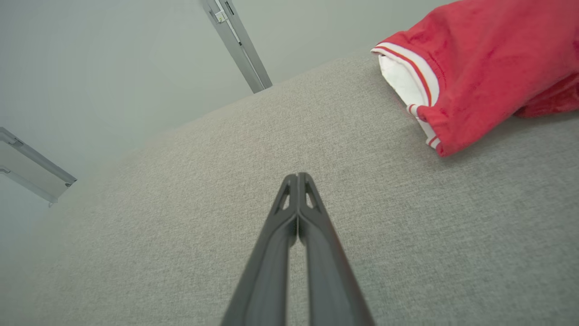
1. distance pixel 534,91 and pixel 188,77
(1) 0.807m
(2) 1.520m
1
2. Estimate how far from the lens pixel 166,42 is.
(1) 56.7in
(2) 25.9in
2
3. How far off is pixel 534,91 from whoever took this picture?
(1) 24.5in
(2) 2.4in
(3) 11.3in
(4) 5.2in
4
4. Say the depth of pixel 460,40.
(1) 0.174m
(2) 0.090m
1
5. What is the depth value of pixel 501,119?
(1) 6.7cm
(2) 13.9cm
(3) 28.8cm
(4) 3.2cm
2
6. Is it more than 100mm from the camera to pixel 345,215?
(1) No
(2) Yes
2
